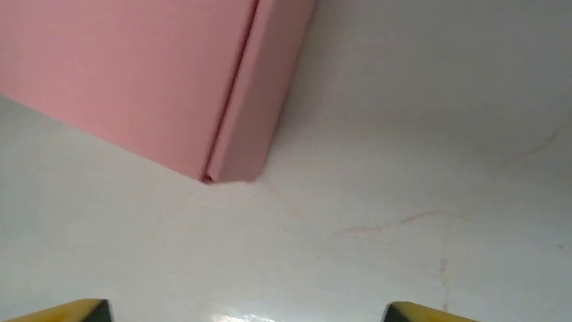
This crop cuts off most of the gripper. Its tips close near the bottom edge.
> Do you know how far the fingertips are from the box at [156, 40]? Answer in a sentence.
The distance from the fingertips to the box at [156, 40] is 3.8 inches.
